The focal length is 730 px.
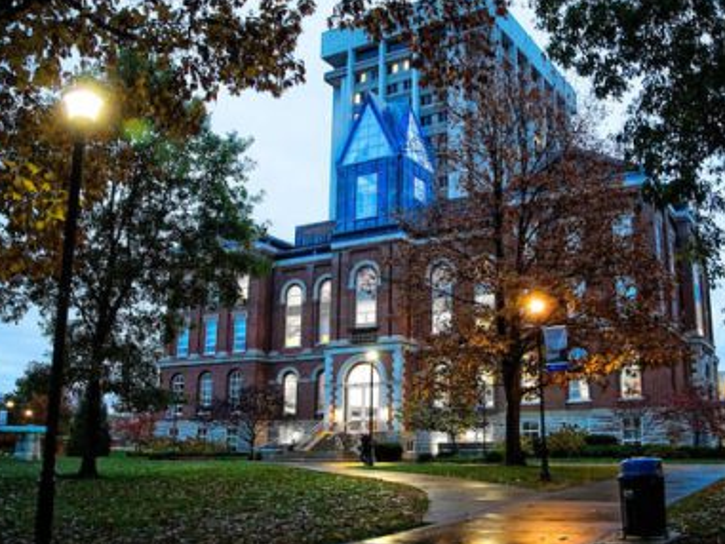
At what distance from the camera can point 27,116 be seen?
454 inches

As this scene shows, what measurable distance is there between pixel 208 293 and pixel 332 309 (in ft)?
95.4

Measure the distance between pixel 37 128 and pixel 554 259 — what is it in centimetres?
1807

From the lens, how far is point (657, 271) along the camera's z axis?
24557 mm

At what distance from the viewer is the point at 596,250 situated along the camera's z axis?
24.5 metres

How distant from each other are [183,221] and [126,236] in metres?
1.77

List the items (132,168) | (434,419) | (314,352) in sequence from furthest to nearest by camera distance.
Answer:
1. (314,352)
2. (434,419)
3. (132,168)

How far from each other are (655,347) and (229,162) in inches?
602

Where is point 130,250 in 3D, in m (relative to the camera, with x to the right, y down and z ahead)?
(-7.10, -0.67, 23.07)

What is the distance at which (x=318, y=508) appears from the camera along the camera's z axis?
13.8m

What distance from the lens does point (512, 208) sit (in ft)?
87.9

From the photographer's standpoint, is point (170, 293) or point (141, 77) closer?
point (141, 77)

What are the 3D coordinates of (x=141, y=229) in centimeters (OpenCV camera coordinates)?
(-676, -131, 2308)

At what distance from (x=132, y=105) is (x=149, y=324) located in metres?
13.6

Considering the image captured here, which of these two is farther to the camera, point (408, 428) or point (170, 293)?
point (408, 428)

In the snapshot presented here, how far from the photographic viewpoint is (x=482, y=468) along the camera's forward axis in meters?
24.6

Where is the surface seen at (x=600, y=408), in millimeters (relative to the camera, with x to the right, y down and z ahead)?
(14806, 8478, 44296)

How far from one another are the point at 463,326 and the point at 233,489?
1145 centimetres

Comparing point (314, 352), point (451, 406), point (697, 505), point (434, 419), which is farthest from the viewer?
point (314, 352)

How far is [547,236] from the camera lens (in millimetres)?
25535

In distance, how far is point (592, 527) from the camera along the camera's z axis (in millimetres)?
11145

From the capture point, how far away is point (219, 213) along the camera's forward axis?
23768 millimetres
